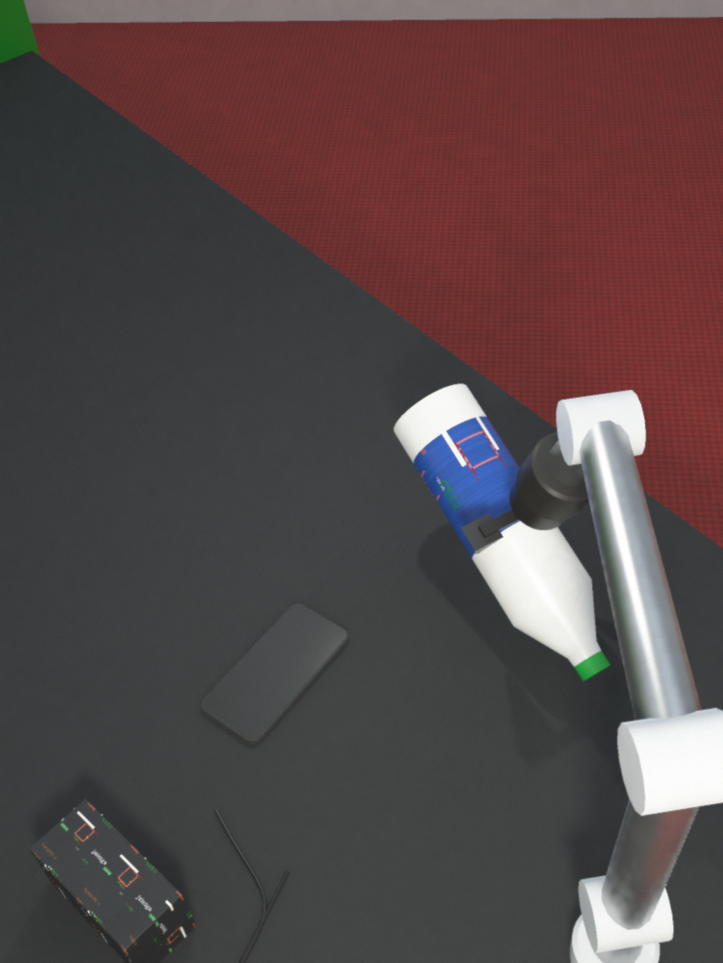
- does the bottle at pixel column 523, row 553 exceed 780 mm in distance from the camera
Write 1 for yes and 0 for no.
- 1
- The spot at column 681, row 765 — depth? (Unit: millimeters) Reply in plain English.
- The depth is 652 mm.
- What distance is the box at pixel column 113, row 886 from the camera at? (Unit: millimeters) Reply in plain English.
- Somewhere near 956 mm.
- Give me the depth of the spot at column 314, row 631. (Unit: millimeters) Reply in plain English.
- Its depth is about 1189 mm.
